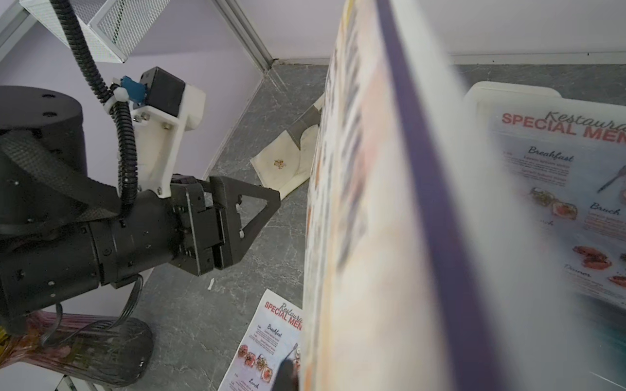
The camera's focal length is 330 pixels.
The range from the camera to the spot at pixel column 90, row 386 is fifty-seven centimetres.
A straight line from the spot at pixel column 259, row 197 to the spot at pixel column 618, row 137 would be twenty-five centimetres long.
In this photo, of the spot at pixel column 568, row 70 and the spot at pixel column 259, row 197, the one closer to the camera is the spot at pixel column 259, row 197.
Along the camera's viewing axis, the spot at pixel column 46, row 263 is seventeen centimetres out.
